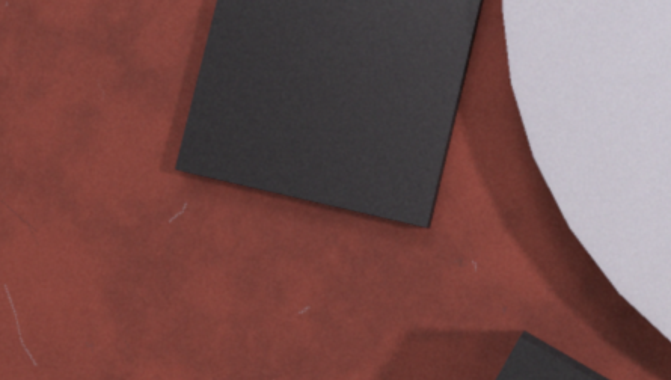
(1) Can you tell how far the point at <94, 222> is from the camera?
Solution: I'd estimate 25.5 centimeters.
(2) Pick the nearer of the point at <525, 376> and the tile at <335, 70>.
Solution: The point at <525, 376> sits closer.
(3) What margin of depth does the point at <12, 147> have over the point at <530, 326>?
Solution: Approximately 4.8 centimeters.
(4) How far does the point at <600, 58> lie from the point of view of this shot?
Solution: It's about 20.9 centimeters away.
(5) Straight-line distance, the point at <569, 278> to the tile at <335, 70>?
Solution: Around 8.7 centimeters, point to point.
